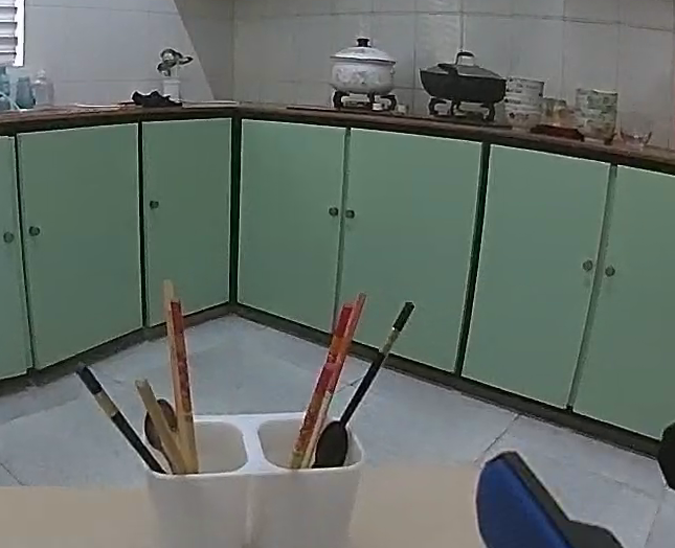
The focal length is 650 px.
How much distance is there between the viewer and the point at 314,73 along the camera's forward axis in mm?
2702

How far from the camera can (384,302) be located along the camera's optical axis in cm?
206.3

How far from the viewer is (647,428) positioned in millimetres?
1613

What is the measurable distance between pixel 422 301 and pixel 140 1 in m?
1.68

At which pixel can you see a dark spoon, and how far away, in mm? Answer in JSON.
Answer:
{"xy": [330, 442], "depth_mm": 466}

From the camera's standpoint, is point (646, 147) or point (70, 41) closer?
point (646, 147)

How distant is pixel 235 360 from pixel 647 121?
1600mm

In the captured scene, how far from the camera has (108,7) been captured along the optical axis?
7.578ft

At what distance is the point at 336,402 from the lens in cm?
185.6

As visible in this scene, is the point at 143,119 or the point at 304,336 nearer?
the point at 143,119

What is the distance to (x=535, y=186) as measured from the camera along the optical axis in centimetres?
169.2

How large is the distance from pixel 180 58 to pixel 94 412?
62.54 inches

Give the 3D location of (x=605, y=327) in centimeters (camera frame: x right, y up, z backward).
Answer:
(73.6, -14.0, -164.5)

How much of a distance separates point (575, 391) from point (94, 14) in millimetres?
2180

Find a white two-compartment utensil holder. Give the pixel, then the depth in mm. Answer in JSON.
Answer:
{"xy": [251, 521], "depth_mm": 432}

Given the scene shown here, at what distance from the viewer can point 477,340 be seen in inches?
74.33

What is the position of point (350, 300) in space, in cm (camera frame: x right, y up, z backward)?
(4.3, -8.8, -214.2)

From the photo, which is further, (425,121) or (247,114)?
(247,114)

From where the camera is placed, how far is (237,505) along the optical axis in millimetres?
412
